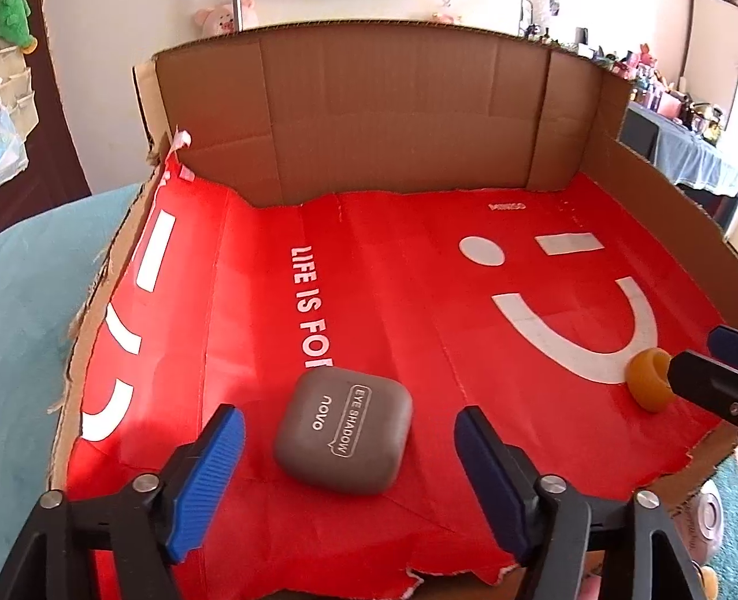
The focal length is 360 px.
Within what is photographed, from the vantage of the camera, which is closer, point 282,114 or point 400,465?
point 400,465

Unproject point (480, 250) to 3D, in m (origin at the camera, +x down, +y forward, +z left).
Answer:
(-0.033, 0.230, -0.075)

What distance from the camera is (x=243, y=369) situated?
0.15 meters

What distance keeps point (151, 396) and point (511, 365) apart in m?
0.17

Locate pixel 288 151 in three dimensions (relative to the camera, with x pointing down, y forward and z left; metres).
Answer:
(-0.104, 0.229, 0.054)

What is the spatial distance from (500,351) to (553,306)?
5.7 centimetres

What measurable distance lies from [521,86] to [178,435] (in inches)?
12.15

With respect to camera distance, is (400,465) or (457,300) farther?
(457,300)

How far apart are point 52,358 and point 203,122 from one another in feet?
0.60

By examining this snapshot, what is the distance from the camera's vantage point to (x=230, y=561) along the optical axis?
0.10m

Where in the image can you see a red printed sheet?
(396, 273)

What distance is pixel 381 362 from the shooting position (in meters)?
0.17

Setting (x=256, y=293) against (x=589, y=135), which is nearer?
(x=256, y=293)

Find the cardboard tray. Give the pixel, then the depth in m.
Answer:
[396, 117], 0.228 m

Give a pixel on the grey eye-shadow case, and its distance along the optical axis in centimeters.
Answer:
(344, 440), 12.1 centimeters

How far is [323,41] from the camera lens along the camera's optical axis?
179 millimetres

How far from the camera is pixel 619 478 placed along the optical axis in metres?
0.12

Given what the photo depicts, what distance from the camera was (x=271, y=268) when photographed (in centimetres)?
20.9

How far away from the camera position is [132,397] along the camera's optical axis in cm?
11.3

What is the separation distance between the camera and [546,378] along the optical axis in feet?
0.53
